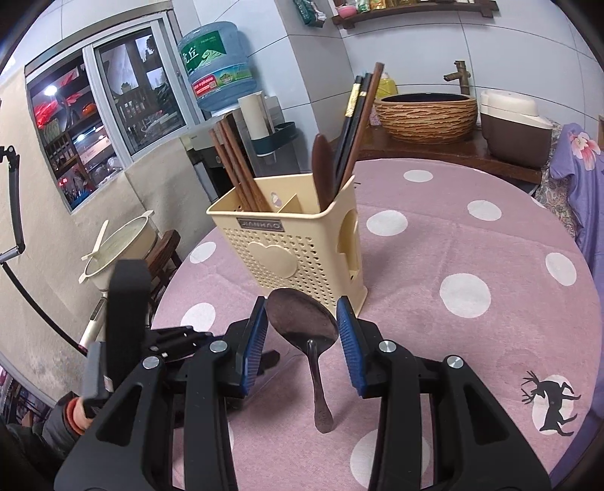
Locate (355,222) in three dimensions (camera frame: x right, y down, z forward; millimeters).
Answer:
(49, -20, 215)

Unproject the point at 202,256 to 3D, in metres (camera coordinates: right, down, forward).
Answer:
(-0.216, 0.026, 0.468)

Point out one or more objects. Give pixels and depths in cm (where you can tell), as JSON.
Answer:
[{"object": "brown box", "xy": [517, 128]}, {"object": "blue bottle", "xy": [215, 64], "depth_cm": 62.7}, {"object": "metal spoon", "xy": [302, 317], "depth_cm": 11.0}, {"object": "woven basin", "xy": [427, 113], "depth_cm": 51.9}, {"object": "wooden spoon", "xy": [323, 170], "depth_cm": 14.4}]

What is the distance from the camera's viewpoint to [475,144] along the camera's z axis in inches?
21.36

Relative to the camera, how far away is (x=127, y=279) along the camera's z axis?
0.100m

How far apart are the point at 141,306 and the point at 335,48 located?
1.192m

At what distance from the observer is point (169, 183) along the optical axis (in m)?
0.895

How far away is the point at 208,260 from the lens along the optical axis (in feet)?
1.469

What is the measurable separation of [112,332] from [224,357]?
86 millimetres

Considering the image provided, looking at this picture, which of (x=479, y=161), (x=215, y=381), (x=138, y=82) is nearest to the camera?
(x=215, y=381)

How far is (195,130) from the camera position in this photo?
833 mm

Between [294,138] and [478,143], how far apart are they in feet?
2.238

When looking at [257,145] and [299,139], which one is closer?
[257,145]

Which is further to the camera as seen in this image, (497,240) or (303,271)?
(497,240)

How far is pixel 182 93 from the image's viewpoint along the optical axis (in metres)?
0.833

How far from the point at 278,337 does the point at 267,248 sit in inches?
4.79

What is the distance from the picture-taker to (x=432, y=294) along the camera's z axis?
0.802 ft

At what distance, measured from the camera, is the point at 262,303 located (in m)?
0.114
